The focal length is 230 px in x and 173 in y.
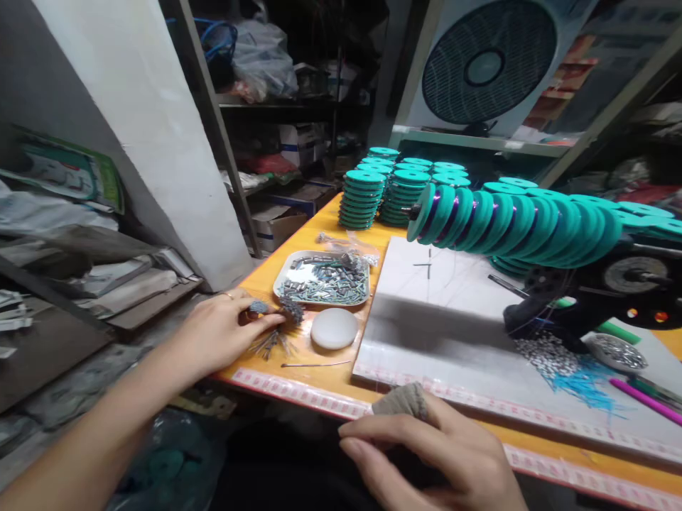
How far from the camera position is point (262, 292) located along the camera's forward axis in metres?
0.328

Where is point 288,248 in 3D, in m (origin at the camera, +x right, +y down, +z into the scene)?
(-0.098, -0.019, 0.426)

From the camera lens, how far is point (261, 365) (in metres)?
0.244

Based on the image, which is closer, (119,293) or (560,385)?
(560,385)

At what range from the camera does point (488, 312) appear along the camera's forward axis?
1.051 ft

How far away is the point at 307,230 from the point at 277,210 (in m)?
0.867

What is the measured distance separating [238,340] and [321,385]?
10.5 cm

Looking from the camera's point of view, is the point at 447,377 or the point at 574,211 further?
the point at 447,377

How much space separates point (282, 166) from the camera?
1114mm

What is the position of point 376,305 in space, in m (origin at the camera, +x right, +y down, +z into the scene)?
(0.049, 0.089, 0.308)

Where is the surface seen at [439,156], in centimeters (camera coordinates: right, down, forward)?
(40.3, -54.1, 91.8)

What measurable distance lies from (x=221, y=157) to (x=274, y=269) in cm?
74.6

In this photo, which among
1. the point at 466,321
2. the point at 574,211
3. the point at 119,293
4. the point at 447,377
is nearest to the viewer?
the point at 574,211

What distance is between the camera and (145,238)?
0.823m

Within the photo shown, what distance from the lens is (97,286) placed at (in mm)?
697

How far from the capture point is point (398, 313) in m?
0.297

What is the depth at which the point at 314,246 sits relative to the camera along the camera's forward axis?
1.422ft

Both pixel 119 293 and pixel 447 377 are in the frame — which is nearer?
pixel 447 377

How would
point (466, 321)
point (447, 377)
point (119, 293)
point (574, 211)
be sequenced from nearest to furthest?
1. point (574, 211)
2. point (447, 377)
3. point (466, 321)
4. point (119, 293)

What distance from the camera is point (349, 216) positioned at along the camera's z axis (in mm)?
485

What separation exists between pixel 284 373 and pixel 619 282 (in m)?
0.352

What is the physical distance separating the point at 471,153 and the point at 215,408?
4.349 feet

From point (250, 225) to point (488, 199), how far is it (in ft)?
3.389
